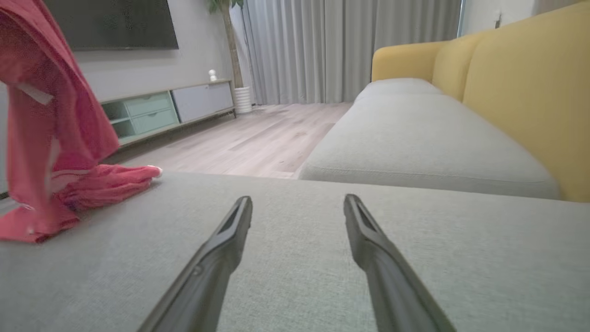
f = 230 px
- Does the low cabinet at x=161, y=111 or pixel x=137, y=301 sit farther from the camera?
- The farther one is the low cabinet at x=161, y=111.
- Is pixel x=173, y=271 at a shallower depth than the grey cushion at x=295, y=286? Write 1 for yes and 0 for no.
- 0
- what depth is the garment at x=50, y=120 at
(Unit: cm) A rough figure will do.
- 29 cm from the camera.
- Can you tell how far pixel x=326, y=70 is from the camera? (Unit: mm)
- About 3459 mm from the camera.
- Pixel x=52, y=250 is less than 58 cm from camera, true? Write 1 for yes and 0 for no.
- 1
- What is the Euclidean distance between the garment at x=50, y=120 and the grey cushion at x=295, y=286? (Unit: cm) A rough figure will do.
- I'd say 38 cm.
